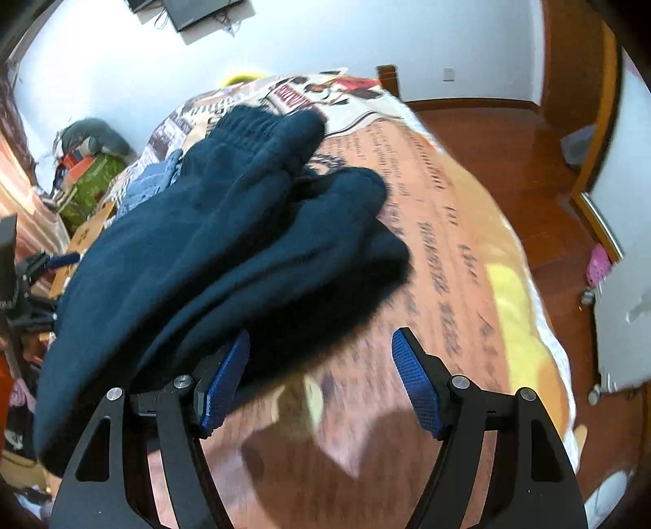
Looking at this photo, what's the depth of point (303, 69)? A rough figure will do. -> 105 cm.
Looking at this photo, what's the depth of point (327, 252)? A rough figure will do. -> 12 cm.
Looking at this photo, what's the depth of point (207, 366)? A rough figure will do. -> 8 cm.
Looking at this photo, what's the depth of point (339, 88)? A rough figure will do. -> 41 cm.
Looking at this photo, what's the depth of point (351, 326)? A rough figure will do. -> 15 cm.
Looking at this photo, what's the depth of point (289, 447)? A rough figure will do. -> 12 cm.
